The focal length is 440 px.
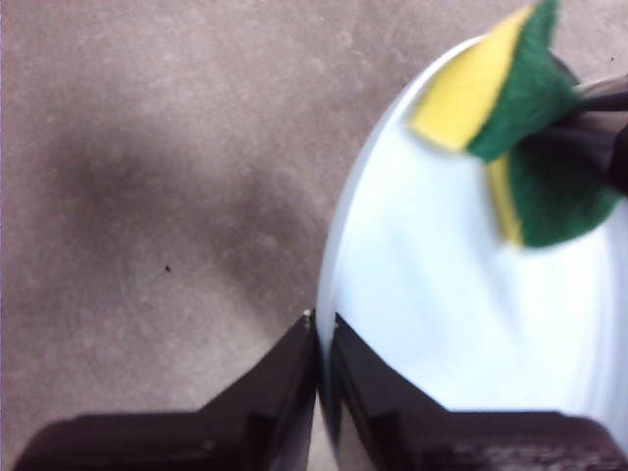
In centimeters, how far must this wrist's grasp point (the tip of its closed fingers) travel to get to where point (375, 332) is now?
3.2

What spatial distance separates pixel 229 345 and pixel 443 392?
0.460 ft

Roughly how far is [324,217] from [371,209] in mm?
158

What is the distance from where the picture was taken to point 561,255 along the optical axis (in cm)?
20.4

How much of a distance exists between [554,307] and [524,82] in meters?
0.099

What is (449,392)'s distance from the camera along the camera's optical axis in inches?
6.62

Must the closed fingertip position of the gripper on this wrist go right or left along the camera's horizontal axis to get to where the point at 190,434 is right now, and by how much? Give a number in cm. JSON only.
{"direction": "left", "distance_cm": 1.7}

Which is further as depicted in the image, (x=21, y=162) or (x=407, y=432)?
(x=21, y=162)

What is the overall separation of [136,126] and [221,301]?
0.126 metres

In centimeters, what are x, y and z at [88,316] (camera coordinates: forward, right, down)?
(24.8, -12.9, 4.4)

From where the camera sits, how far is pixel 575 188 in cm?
20.3

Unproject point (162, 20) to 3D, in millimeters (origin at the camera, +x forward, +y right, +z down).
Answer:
(317, -113, -153)

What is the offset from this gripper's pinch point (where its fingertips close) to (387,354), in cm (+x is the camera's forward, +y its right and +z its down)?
(3.0, 2.1, 1.1)

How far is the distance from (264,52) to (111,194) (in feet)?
0.509

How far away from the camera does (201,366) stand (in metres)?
0.256

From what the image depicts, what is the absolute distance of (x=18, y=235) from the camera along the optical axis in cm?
25.0

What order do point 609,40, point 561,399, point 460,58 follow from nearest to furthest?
point 460,58
point 561,399
point 609,40

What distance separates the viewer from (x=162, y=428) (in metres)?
0.055

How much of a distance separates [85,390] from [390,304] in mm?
180

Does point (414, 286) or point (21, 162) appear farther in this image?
point (21, 162)

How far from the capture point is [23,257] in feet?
0.811

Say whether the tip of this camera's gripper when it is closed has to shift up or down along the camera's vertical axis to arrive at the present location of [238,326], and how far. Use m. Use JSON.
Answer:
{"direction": "down", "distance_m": 0.025}

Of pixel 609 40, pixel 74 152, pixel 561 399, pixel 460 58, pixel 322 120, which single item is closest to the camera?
pixel 460 58

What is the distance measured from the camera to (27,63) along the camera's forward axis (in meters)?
0.280

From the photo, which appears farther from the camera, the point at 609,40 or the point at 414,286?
the point at 609,40

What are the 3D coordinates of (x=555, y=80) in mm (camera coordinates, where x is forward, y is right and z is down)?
(196, 102, -68)

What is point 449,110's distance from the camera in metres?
0.171
